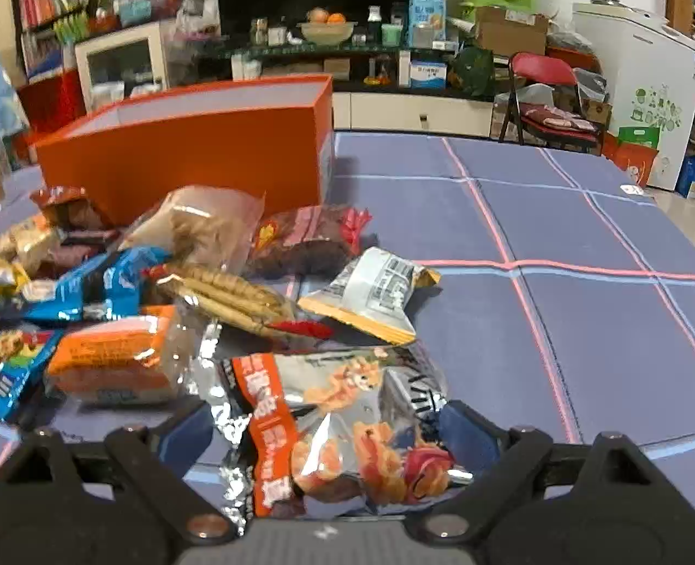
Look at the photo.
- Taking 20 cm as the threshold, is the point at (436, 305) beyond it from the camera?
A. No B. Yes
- B
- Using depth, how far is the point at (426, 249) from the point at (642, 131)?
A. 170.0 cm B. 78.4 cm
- A
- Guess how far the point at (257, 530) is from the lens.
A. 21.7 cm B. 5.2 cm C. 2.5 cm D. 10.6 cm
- B
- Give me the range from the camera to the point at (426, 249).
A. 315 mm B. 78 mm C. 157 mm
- A
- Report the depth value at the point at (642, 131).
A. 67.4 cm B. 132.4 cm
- B
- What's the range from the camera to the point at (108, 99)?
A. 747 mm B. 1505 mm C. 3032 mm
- B
